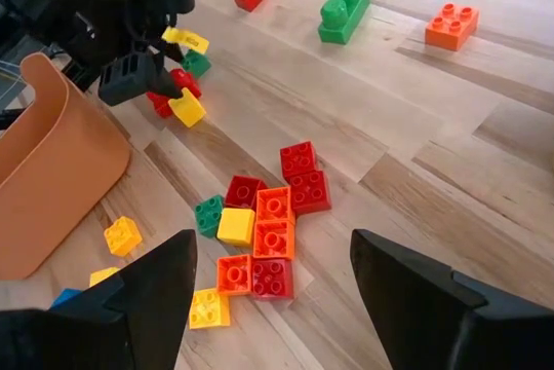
<question>What's the straight-line gap from fingertip to the orange bin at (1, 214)?</question>
<answer>35.9 centimetres away.</answer>
<question>Which way should the end effector shift to line up with the green block at (209, 209), left or right?</question>
<answer>Going by the photo, left.</answer>
<question>Straight-line distance, gripper fingertips to the small red plastic brick at (271, 270)?</question>
<answer>Around 18.1 centimetres to the small red plastic brick at (271, 270).</answer>
